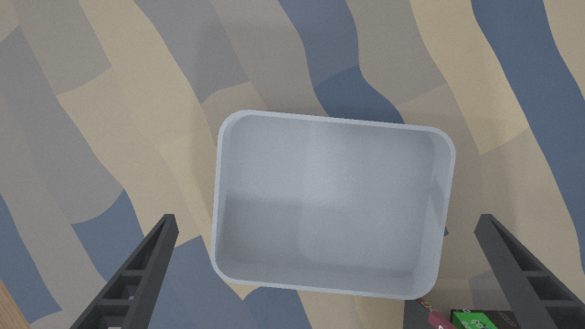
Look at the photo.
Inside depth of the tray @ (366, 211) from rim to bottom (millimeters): 19
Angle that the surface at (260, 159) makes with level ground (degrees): 0
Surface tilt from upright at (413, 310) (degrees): 15
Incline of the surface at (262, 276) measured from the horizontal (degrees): 90
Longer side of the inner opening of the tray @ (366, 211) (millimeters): 101
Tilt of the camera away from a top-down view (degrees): 8
